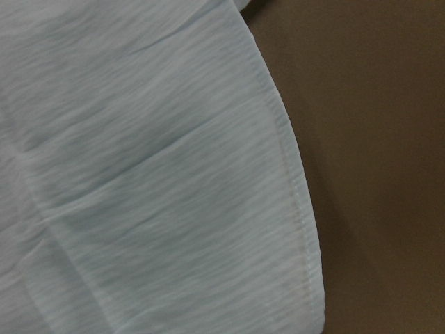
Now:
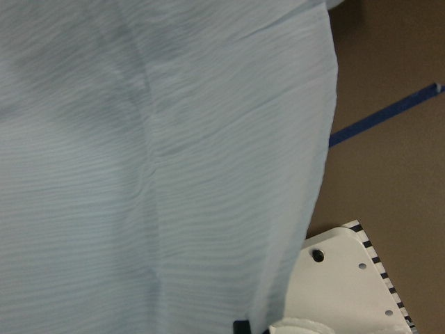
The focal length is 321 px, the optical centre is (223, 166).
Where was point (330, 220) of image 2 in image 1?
out of view
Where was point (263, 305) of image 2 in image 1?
out of view
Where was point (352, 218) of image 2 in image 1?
out of view
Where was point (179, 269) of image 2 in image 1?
out of view
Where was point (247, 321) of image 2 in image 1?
out of view
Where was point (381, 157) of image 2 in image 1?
out of view
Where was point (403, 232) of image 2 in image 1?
out of view
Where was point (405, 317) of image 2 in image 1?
out of view
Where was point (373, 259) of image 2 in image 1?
out of view
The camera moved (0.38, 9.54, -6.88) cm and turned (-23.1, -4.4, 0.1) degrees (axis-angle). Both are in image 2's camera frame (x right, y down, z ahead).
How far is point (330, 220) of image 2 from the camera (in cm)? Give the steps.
In image 1: out of view, so can't triangulate
Depth by eye ≈ 29.7 cm
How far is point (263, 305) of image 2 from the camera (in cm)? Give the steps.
In image 1: out of view, so can't triangulate
Depth by eye ≈ 16.1 cm
